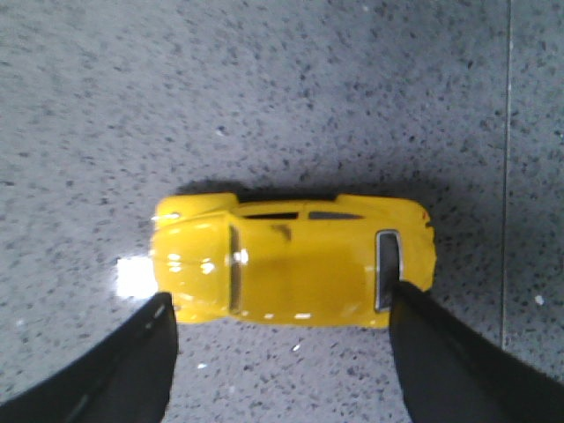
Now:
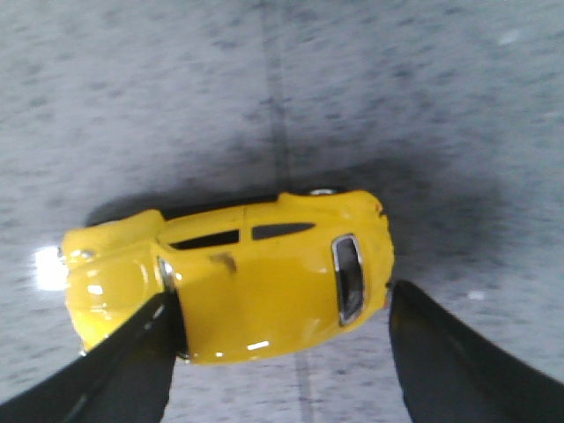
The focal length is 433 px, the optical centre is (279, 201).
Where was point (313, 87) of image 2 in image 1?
[547, 105]
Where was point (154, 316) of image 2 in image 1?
on the gripper
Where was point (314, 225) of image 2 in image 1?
moved
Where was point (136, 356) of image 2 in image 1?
on the gripper
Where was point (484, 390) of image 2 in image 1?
on the gripper
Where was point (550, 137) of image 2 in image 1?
out of view
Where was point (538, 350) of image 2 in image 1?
out of view
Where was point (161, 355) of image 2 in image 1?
on the gripper
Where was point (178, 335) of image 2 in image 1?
on the gripper
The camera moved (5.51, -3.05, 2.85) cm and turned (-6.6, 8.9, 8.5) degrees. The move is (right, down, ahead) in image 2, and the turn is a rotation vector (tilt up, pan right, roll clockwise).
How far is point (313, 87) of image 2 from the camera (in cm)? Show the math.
Same point in image 1: (547, 105)
Lens distortion: small
With the camera's turn undone = (547, 105) rotated by (6.6, -8.9, -8.5) degrees = (450, 28)
Disparity in x = 450 - 313 = 137 px
Pixels from centre = 450 - 279 = 171 px
Depth = (focal length * move right - pixels from centre * move ahead) / disparity = (433 * 5.51 - 171 * 2.85) / 137 = (2385.83 - 487.35) / 137 = 1898.48 / 137 = 13.9 cm
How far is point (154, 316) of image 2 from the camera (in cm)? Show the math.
Same point in image 1: it moves with the camera, so can't triangulate
Depth by eye ~ 9.8 cm
